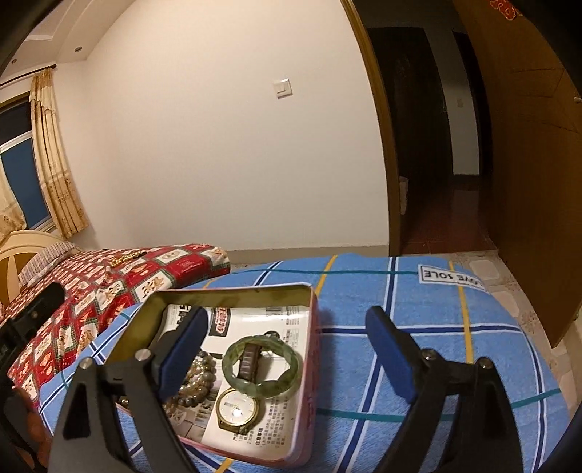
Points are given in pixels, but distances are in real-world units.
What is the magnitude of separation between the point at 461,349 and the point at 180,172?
1.627m

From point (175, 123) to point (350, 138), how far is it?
3.604ft

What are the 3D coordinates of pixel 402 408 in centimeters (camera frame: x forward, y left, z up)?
(11.0, -8.3, -11.2)

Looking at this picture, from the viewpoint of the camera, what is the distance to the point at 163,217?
5.319 ft

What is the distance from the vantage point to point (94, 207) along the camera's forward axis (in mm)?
1589

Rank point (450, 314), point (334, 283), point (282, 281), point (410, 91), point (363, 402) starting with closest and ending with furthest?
point (363, 402)
point (450, 314)
point (334, 283)
point (282, 281)
point (410, 91)

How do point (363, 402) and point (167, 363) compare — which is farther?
point (363, 402)

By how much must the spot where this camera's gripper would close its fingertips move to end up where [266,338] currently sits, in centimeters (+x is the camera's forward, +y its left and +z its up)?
(5.4, 1.7, -4.2)

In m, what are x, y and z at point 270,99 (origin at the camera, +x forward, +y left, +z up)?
(0.983, 0.073, 0.785)

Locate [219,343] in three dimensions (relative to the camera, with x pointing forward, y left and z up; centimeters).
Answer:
(21.0, 6.7, -9.9)

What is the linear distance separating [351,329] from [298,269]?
4.51 inches

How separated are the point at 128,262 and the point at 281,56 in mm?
1161

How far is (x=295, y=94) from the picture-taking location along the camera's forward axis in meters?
0.938

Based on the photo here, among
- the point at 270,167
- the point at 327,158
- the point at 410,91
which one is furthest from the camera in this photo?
the point at 410,91

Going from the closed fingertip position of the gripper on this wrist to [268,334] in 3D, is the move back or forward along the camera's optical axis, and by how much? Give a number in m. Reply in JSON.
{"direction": "forward", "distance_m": 0.075}

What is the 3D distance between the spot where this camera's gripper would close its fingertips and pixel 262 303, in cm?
9.7

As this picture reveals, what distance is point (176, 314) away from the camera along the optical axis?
0.814 ft

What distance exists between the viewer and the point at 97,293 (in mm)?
343

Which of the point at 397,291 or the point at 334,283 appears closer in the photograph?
the point at 397,291

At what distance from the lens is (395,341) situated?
3.17 inches

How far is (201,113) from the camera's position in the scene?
3.644 ft

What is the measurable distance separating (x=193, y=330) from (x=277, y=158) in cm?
118.1

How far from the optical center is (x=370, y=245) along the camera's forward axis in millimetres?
1254

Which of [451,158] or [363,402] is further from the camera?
[451,158]

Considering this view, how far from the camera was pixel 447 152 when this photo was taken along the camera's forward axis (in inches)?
77.21

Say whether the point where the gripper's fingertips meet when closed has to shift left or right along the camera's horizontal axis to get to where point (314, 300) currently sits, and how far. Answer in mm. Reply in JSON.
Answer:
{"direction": "right", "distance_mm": 24}

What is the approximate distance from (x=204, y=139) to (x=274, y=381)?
1391 millimetres
